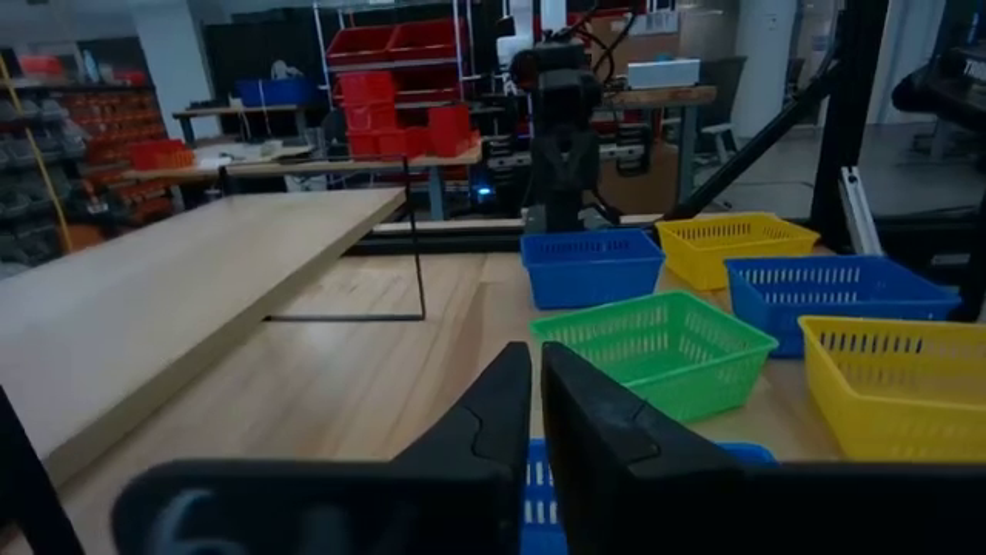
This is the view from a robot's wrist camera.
Query: Moving the yellow basket at pixel x=895, y=369 away from the photo's centre by pulling: which side is the puller on, left or right?
Result: Right.
Query: In an upside-down mirrored copy of this picture, flipped only top to bottom, which half holds the part of the yellow basket at pixel x=895, y=369: left or right?
Result: Right.
